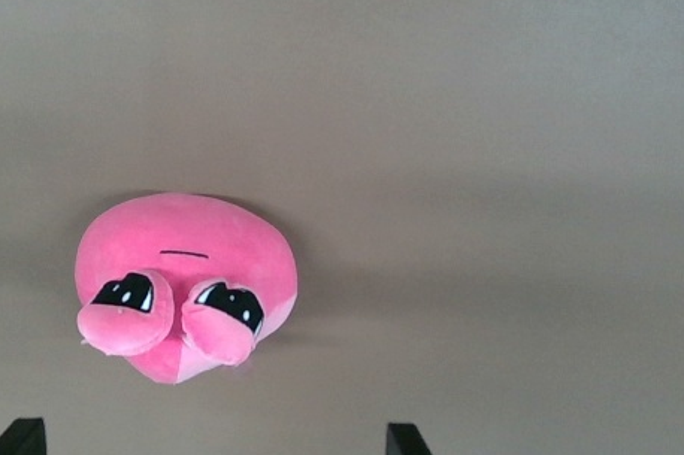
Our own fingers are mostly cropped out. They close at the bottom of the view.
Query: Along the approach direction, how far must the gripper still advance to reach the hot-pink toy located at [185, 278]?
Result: About 23.8 centimeters.
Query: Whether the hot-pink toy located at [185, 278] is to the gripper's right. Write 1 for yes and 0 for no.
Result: 0
